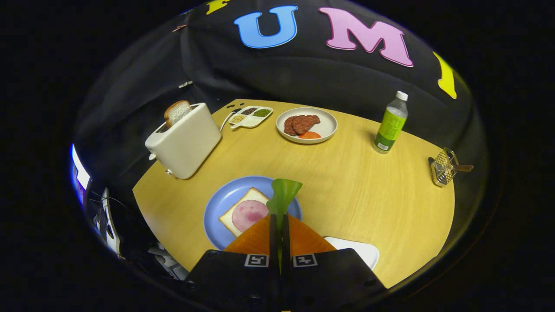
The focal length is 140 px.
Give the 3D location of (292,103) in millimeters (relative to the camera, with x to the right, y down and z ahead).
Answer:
(57, -330, 646)

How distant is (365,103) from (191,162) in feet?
2.194

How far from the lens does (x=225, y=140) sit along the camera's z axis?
0.462 metres

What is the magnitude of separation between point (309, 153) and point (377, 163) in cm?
19.7

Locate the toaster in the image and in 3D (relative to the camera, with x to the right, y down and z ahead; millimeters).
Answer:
(184, 143), at (-252, -54, 309)

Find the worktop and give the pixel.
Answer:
(355, 190)

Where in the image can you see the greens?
[283,195]

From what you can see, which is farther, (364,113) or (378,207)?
(364,113)

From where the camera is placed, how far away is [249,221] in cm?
24.0

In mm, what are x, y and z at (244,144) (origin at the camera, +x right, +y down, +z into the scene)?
(-116, -62, 434)

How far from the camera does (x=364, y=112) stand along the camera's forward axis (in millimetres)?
500

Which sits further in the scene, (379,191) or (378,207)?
(379,191)

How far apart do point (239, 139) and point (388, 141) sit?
454 mm

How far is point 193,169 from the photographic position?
0.352 meters

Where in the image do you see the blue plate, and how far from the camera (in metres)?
(217, 207), 0.269 metres

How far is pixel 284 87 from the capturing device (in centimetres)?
58.7

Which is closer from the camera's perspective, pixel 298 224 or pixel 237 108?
pixel 298 224

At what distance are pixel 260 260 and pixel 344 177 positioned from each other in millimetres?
299

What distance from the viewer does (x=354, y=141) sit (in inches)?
15.36

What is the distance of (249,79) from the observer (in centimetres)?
62.3

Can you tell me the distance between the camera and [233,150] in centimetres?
42.1
